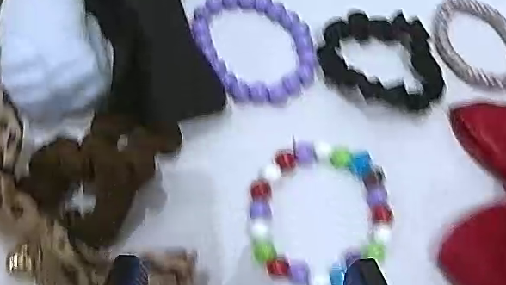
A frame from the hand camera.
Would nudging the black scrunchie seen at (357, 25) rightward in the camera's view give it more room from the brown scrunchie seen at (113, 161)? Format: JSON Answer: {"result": "yes"}
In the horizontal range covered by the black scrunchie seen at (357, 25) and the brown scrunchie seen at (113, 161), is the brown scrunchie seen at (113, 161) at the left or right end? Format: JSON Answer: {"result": "left"}
